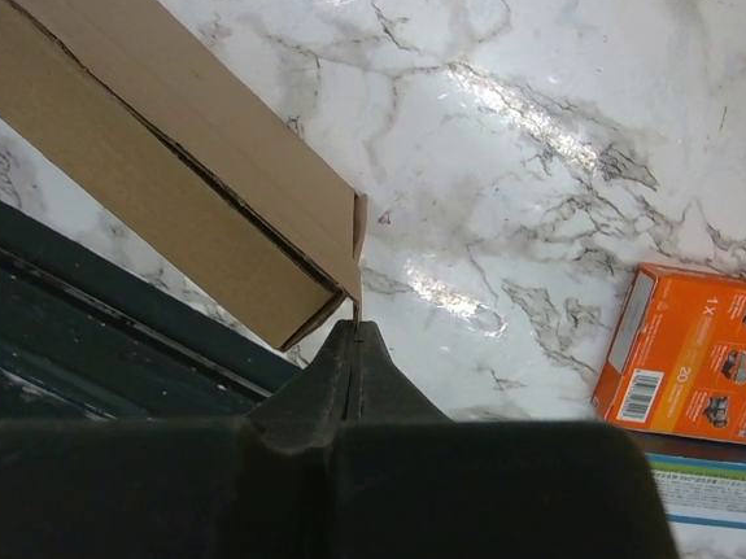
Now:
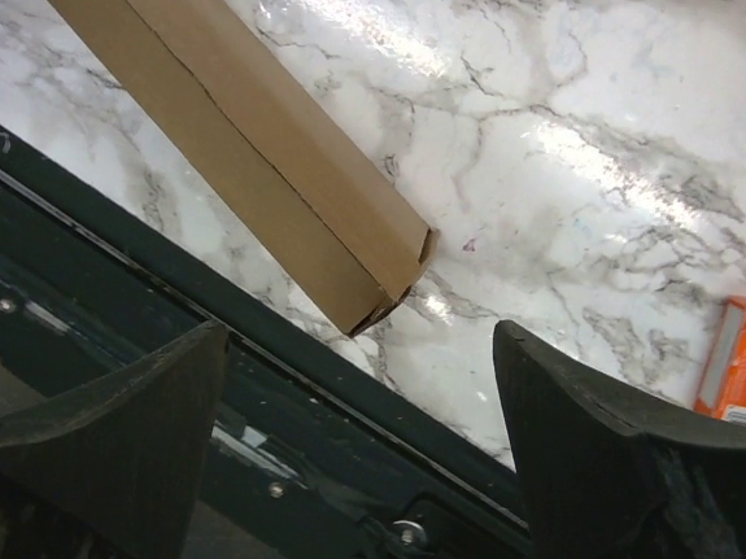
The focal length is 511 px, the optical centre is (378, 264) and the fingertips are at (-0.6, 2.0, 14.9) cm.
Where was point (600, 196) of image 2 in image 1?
[520, 164]
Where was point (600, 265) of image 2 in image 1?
[519, 235]
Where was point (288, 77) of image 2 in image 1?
[170, 19]
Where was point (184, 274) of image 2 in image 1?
[57, 256]
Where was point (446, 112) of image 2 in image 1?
[357, 68]
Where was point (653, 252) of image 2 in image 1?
[571, 221]
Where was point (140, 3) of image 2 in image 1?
out of view
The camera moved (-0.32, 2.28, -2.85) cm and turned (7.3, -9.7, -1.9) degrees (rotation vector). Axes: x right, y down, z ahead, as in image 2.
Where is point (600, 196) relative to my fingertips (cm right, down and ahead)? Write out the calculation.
In image 1: (520, 164)
Lens distortion: small
Corrected for the turn = (520, 164) rotated by (-7.3, 9.7, 1.9) degrees = (618, 233)
Parallax in y = 233 − 196 = 37 px
Pixels from centre = 233 − 264 = -31 px
Depth = (focal length × move down − pixels from centre × move ahead) ÷ parallax = (511 × 2.28 − (-31) × (-2.85)) ÷ 37 = (1165.08 − 88.35) ÷ 37 = 1076.73 ÷ 37 = 29.1 cm
Right of the camera = (x − centre x) × depth ÷ focal length = (600 − 378) × 29.1 ÷ 511 = 12.6 cm
Down from the camera = (y − centre y) × depth ÷ focal length = (196 − 264) × 29.1 ÷ 511 = -3.9 cm
Offset = (right, down, depth) − fingertips = (12.6, -3.9, 29.1) − (-0.6, 2.0, 14.9) = (13.2, -5.9, 14.2) cm
Is that point where the fingertips would close? no
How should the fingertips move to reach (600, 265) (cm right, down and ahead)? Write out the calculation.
In image 1: (519, 235)
Lens distortion: small
Corrected for the turn = (519, 235) rotated by (-7.3, 9.7, 1.9) degrees = (618, 307)
Parallax in y = 307 − 265 = 42 px
Pixels from centre = 307 − 264 = 43 px
Depth = (focal length × move down − pixels from centre × move ahead) ÷ parallax = (511 × 2.28 − 43 × (-2.85)) ÷ 42 = (1165.08 − (-122.55)) ÷ 42 = 1287.63 ÷ 42 = 30.7 cm
Right of the camera = (x − centre x) × depth ÷ focal length = (600 − 378) × 30.7 ÷ 511 = 13.3 cm
Down from the camera = (y − centre y) × depth ÷ focal length = (265 − 264) × 30.7 ÷ 511 = 0.1 cm
Offset = (right, down, depth) − fingertips = (13.3, 0.1, 30.7) − (-0.6, 2.0, 14.9) = (13.9, -1.9, 15.8) cm
Is that point where the fingertips would close? no
